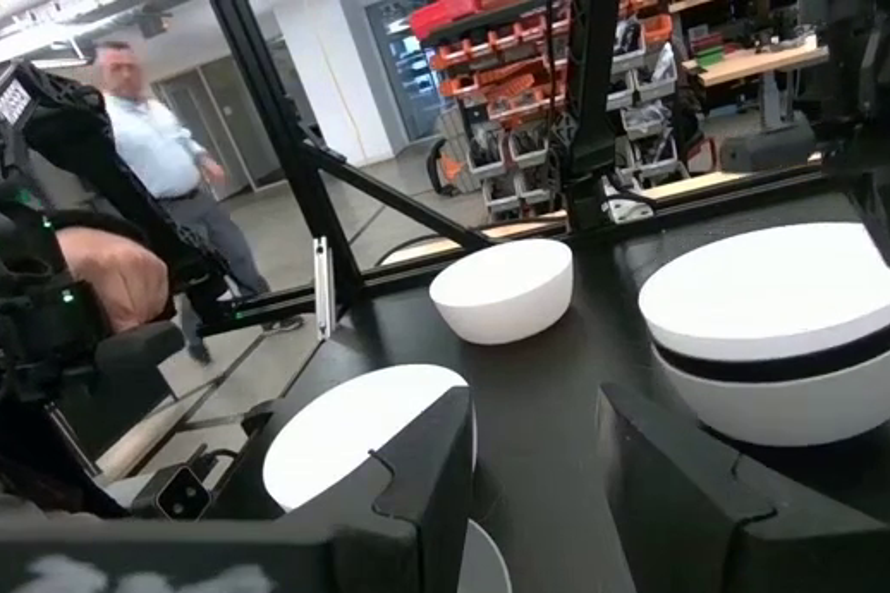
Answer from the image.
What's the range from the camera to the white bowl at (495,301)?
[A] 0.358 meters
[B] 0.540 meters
[B] 0.540 meters
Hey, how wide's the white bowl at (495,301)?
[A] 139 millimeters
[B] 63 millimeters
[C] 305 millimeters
[A] 139 millimeters
